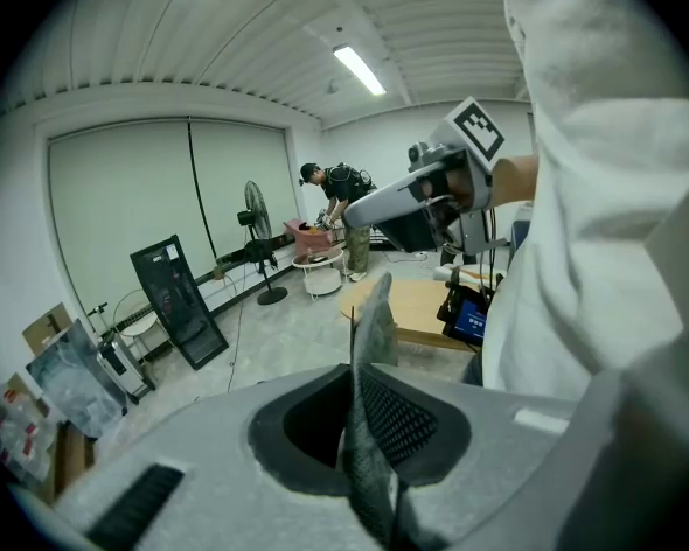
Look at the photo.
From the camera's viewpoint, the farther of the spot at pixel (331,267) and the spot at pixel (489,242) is the spot at pixel (331,267).
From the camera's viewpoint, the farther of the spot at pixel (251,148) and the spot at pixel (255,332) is the spot at pixel (251,148).
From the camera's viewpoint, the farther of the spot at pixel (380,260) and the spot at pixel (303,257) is the spot at pixel (380,260).
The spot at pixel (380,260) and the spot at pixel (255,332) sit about 7.0 ft from each other.
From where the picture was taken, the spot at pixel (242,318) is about 6.3 ft away.
